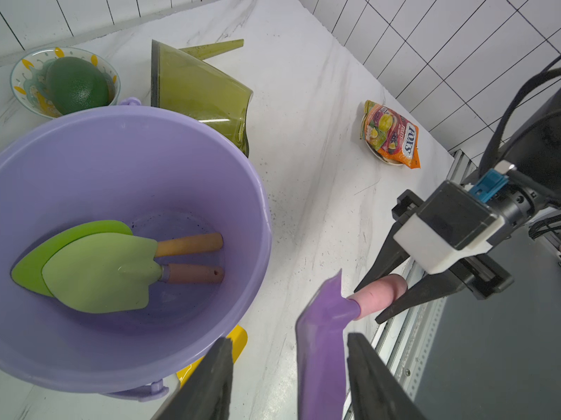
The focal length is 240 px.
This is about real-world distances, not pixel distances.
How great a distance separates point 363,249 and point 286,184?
0.624ft

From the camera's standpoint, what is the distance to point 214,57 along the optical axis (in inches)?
19.52

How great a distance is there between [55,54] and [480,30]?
791 millimetres

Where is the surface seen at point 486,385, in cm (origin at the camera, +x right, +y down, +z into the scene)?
(39.3, 31.4, 44.6)

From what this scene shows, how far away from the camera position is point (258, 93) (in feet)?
1.653

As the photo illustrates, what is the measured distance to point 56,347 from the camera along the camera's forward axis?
16.4 centimetres

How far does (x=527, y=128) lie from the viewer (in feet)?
0.592

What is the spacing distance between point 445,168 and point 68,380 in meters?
0.790

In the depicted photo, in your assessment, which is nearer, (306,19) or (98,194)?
(98,194)

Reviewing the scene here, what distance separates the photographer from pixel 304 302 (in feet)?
1.268

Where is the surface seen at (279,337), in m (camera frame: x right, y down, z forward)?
(-0.001, 0.180, 0.356)

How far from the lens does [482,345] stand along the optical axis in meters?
0.473

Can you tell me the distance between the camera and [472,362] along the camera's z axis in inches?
17.78

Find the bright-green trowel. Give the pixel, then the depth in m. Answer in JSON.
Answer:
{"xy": [28, 270], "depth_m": 0.184}

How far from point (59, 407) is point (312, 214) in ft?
1.326

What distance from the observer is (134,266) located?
0.822 ft

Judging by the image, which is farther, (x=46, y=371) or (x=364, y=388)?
(x=46, y=371)

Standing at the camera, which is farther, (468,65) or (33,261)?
(468,65)

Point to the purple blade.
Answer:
[321, 345]

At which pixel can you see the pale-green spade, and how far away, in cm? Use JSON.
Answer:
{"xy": [101, 272], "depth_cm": 22.6}
